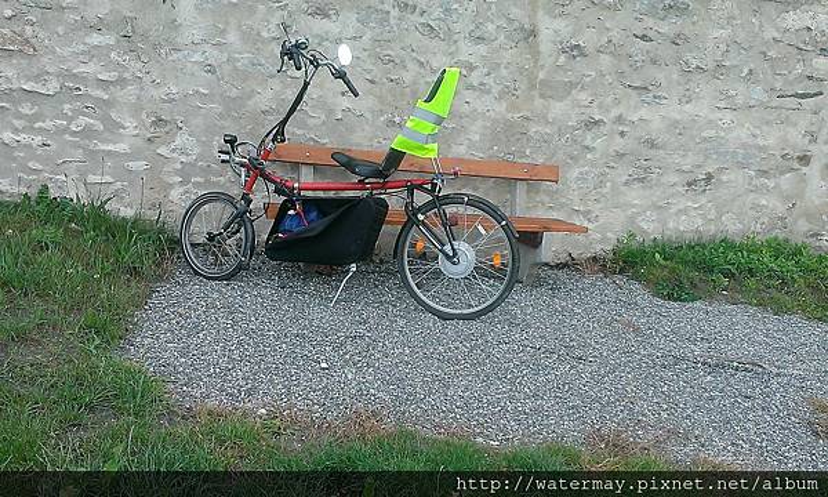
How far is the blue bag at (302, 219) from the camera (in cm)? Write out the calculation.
Opposite edges: (277, 231), (317, 208)
Actual size ≈ 26.1 cm
Size in pixels = sqrt((317 - 277)^2 + (231 - 208)^2) = 46 px
Focal length ≈ 910 px
Distance = focal length * actual size / size in pixels = 910 * 26.1 / 46 = 516.3 cm
